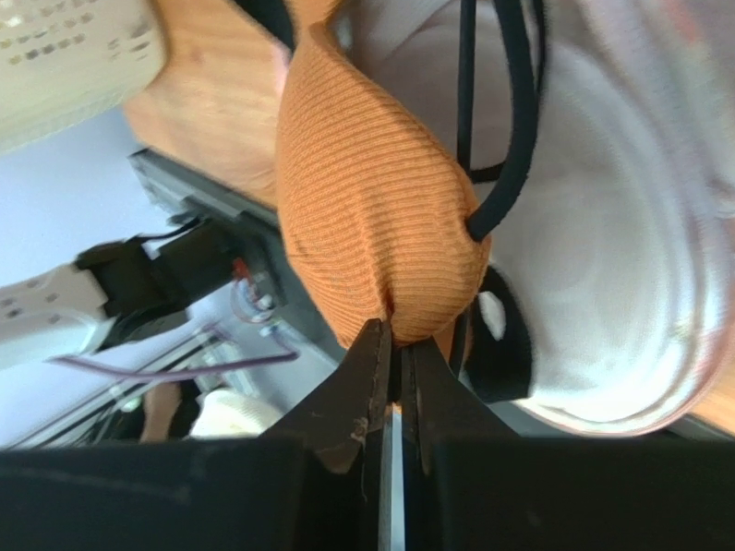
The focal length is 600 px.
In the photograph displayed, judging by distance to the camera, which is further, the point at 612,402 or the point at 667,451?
the point at 612,402

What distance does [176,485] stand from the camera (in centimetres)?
3.3

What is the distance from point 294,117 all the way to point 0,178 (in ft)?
2.41

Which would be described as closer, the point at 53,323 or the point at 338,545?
the point at 338,545

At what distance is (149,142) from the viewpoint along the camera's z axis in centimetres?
69.7

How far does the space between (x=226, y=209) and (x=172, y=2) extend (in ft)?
0.66

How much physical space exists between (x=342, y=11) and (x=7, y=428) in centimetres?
86.5

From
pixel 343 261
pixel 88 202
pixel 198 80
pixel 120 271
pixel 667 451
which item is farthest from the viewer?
pixel 88 202

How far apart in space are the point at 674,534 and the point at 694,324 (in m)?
0.15

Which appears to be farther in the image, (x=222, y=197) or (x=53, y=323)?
(x=222, y=197)

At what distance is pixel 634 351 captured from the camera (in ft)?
0.60

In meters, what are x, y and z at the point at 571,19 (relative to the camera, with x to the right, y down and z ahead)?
(0.057, -0.071, 0.159)

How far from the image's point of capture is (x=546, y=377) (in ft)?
0.76

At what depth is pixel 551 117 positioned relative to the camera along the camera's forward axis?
18.3cm

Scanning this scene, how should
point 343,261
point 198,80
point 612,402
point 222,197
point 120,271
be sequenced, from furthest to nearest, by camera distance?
point 222,197 → point 120,271 → point 198,80 → point 612,402 → point 343,261

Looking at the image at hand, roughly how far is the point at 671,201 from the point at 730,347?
0.04 metres

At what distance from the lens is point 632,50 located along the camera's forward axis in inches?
5.86

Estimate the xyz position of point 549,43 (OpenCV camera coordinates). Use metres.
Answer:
(0.053, -0.068, 0.168)

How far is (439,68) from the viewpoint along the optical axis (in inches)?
7.48

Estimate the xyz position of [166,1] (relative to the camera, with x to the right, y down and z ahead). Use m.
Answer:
(-0.137, -0.188, 0.409)

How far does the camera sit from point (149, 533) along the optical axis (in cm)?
3.2

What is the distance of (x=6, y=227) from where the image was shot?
2.508 ft
